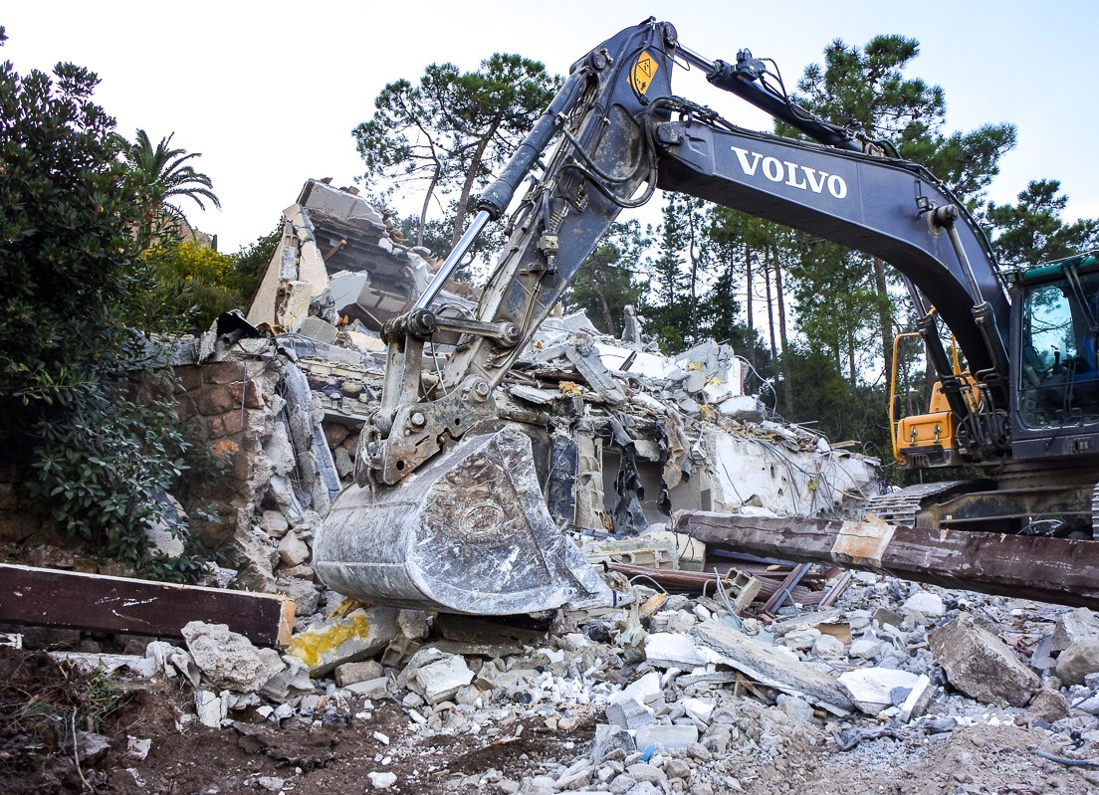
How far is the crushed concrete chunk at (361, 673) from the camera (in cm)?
453.1
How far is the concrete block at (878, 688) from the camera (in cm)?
413.3
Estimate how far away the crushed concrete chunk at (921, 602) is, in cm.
606.2
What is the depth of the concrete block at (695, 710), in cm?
378.9
